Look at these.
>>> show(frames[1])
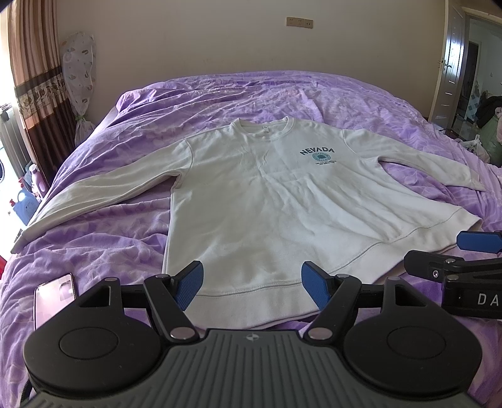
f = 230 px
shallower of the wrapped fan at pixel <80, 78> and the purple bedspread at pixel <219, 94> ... the purple bedspread
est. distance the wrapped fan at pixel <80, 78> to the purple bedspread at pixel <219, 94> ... 58 inches
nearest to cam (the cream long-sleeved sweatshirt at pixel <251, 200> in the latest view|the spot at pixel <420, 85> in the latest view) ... the cream long-sleeved sweatshirt at pixel <251, 200> in the latest view
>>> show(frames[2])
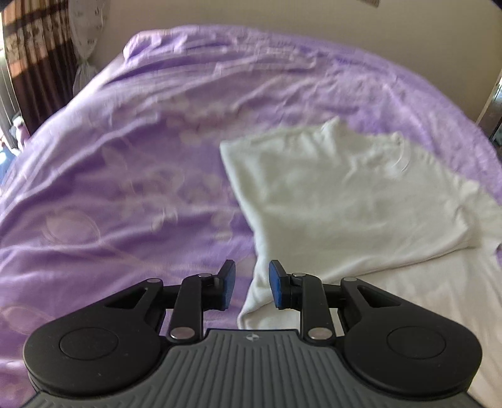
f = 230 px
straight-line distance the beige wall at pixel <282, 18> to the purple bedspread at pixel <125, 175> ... 65 inches
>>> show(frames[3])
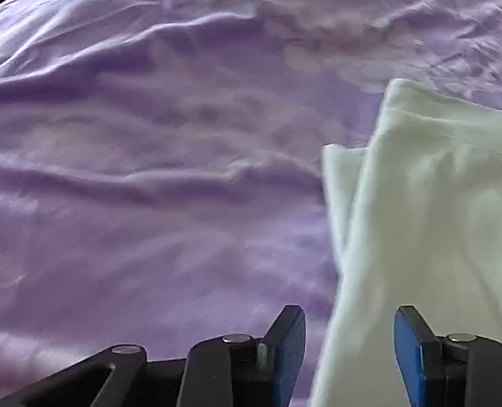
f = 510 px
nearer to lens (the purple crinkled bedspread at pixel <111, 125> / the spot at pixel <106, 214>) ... the spot at pixel <106, 214>
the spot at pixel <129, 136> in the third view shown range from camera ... 13 inches
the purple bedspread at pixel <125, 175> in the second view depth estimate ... 10 inches
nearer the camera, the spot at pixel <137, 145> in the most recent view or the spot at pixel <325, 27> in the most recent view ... the spot at pixel <137, 145> in the most recent view
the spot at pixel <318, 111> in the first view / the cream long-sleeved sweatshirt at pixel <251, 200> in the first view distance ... 20 inches
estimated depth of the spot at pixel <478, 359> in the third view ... 3 inches
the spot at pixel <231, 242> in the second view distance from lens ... 9 inches
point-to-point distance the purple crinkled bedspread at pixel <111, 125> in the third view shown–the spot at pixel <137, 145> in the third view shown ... 1 inch
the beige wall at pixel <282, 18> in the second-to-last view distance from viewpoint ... 48 inches
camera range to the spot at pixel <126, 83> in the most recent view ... 14 inches
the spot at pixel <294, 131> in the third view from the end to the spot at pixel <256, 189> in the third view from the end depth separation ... 7 inches
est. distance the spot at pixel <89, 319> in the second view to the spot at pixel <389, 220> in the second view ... 13 inches
